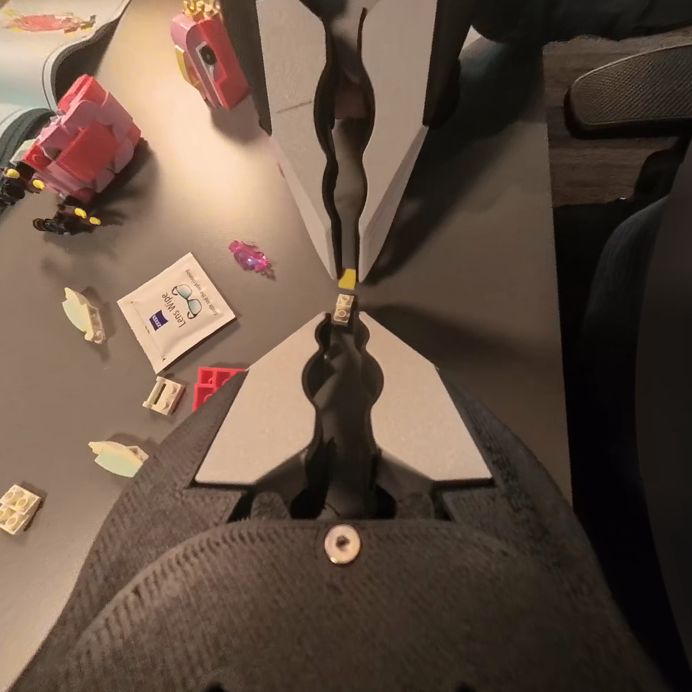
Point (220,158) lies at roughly 19.4 cm from the camera.
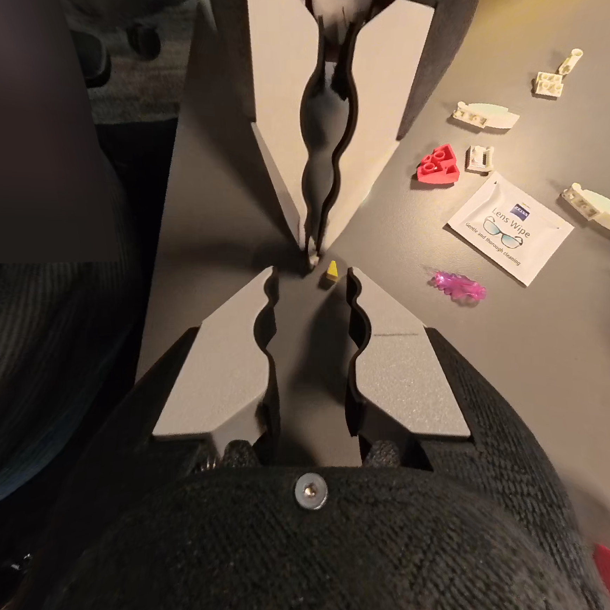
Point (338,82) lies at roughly 11.7 cm from the camera.
